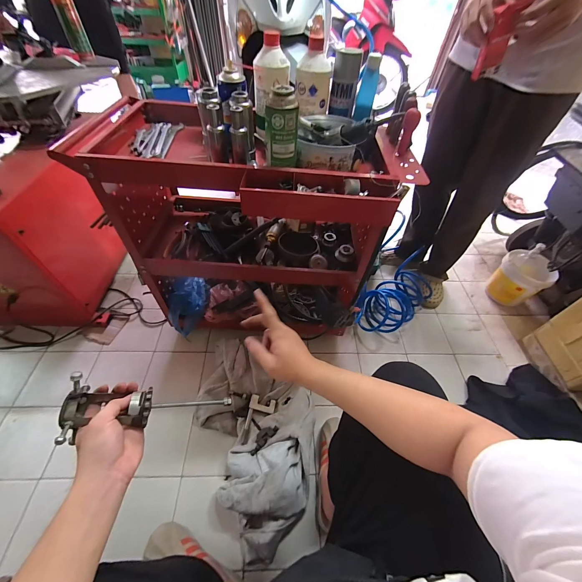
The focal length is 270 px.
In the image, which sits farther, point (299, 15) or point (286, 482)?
point (299, 15)

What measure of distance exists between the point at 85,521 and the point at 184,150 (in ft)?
2.559

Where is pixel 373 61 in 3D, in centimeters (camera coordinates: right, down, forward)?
(20.1, -55.5, 65.4)

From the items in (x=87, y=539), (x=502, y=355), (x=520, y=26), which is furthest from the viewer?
(x=502, y=355)

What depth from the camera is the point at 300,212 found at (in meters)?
0.573

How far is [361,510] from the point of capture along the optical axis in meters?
0.420

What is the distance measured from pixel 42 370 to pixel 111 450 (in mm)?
938

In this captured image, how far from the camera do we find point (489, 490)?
24.9 cm

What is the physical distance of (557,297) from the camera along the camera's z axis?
1.243 meters

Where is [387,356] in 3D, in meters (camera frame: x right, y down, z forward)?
(0.391, 0.266, 1.091)

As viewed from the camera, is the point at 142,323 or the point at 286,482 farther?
the point at 142,323

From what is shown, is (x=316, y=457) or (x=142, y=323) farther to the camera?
(x=142, y=323)

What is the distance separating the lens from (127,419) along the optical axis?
398 millimetres

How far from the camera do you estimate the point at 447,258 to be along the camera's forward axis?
1203 mm

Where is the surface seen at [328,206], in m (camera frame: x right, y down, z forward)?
(0.081, -0.180, 0.574)

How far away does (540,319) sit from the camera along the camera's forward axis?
4.133ft

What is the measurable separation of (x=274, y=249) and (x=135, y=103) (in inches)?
22.64

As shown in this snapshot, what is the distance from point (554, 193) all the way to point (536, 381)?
77.9cm

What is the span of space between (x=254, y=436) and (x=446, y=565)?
609 millimetres

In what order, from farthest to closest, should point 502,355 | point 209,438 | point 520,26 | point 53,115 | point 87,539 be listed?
point 502,355 > point 53,115 > point 209,438 > point 520,26 > point 87,539

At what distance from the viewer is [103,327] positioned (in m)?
1.113

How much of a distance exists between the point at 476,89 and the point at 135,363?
56.89 inches

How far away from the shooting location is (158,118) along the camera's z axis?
824 millimetres
